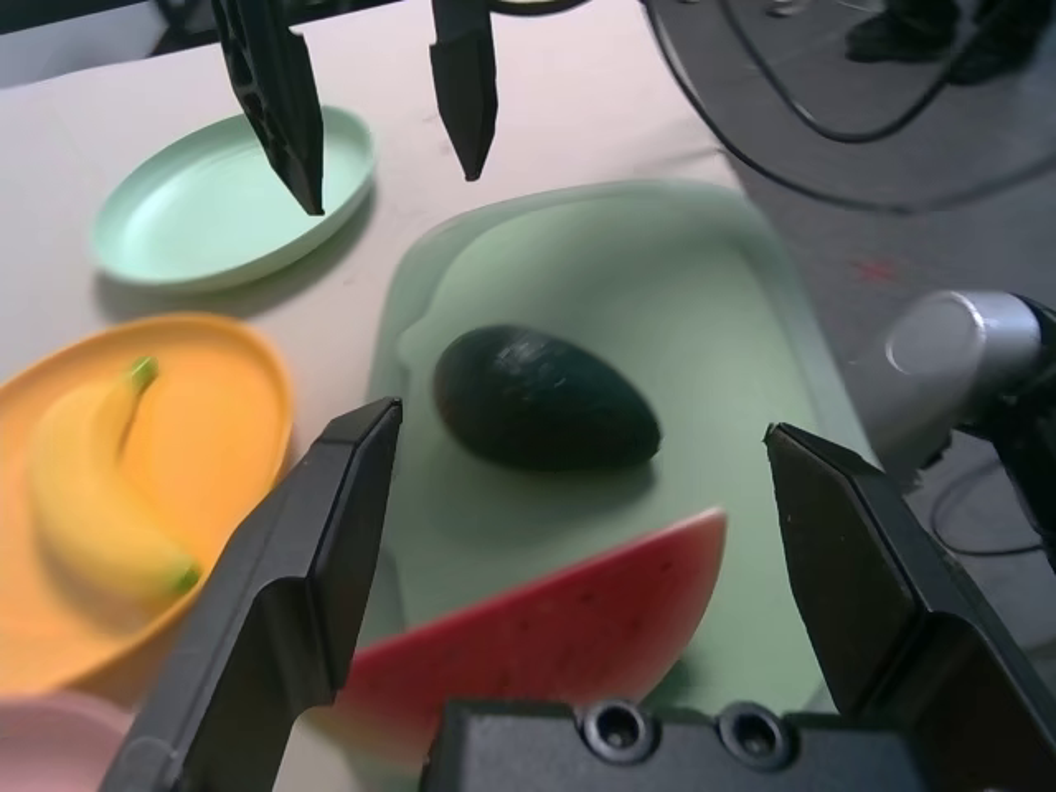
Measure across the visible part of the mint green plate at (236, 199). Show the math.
True size ≈ 18.7 cm
Endpoints: (95, 247), (372, 155)
Size in the image = √((372 - 95)² + (247 - 155)²) = 292 px
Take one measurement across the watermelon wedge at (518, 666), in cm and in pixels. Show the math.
True size ≈ 11.0 cm
Endpoints: (351, 734), (713, 588)
Size in the image = √((713 - 351)² + (734 - 588)²) = 390 px
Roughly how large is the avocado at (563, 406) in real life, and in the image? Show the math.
True size ≈ 8.9 cm
Endpoints: (434, 380), (657, 425)
Size in the image = √((657 - 434)² + (425 - 380)²) = 227 px
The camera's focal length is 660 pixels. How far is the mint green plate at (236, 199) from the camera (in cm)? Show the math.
Distance = focal length · true size / size in the image = 660 · 18.7 / 292 = 42.3 cm
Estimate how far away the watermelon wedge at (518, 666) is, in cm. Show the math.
Distance = focal length · true size / size in the image = 660 · 11.0 / 390 = 18.6 cm
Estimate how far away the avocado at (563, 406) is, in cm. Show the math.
Distance = focal length · true size / size in the image = 660 · 8.9 / 227 = 25.9 cm
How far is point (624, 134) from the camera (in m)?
0.426
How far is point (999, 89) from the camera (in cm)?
150.7
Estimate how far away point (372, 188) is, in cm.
43.8
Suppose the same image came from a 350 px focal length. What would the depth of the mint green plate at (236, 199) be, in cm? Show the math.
Distance = focal length · true size / size in the image = 350 · 18.7 / 292 = 22.4 cm
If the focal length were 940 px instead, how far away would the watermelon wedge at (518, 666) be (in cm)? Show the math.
Distance = focal length · true size / size in the image = 940 · 11.0 / 390 = 26.5 cm
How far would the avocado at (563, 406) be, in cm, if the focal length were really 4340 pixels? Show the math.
Distance = focal length · true size / size in the image = 4340 · 8.9 / 227 = 170.2 cm
